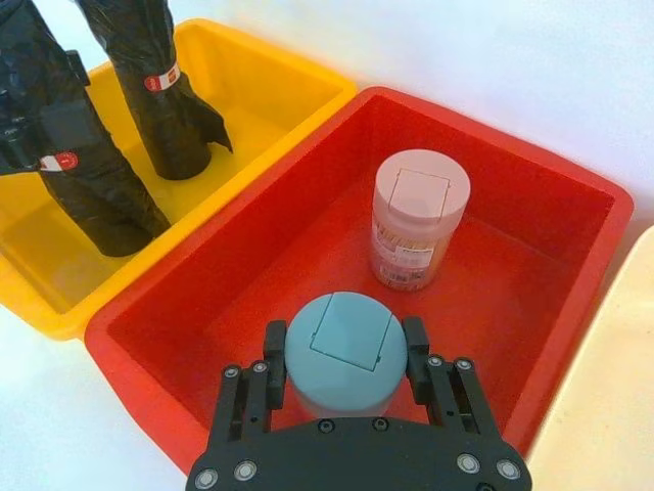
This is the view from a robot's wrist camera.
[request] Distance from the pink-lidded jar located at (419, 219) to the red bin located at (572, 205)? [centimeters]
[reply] Roughly 10.8 cm
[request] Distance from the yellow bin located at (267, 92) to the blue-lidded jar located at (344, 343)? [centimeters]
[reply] Roughly 25.7 cm
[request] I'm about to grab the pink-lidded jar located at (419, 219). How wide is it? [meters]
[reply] Roughly 0.046 m
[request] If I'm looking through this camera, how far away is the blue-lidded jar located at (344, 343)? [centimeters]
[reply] Roughly 14.8 cm
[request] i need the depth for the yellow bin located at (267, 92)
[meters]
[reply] Roughly 0.337 m
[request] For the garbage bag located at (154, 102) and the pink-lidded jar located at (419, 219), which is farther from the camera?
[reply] The garbage bag
